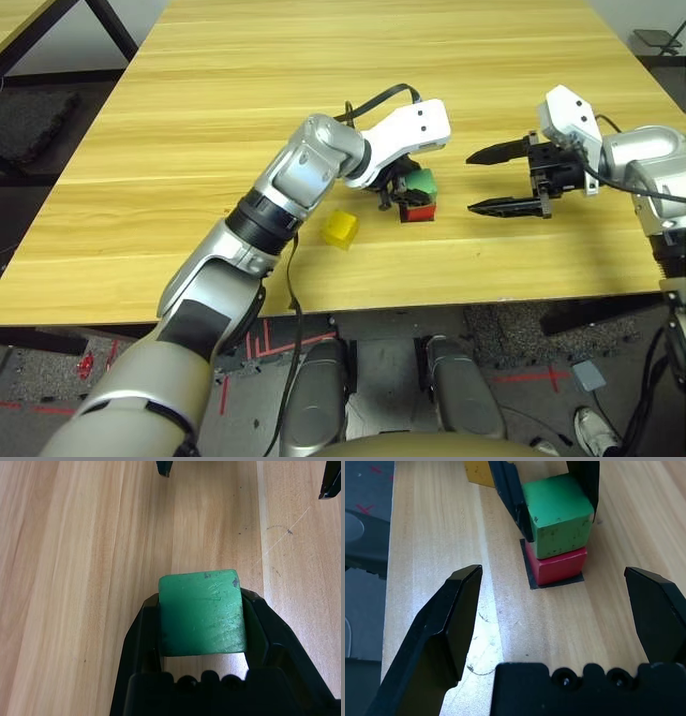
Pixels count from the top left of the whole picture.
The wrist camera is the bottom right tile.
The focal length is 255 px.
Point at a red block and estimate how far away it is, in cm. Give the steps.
Position in the image: (555, 565)
Edge pixels: (530, 563), (582, 568)
Span in pixels = sqrt((582 - 530)^2 + (568 - 563)^2) = 52 px
Physical span: about 4.5 cm
Distance = focal length * physical span / span in pixels = 255 * 4.5 / 52 = 22.1 cm
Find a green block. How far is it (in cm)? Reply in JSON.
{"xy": [559, 514], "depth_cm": 16.8}
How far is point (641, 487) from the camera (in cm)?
29.2
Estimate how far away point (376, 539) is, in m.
0.393
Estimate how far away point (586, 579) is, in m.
0.232
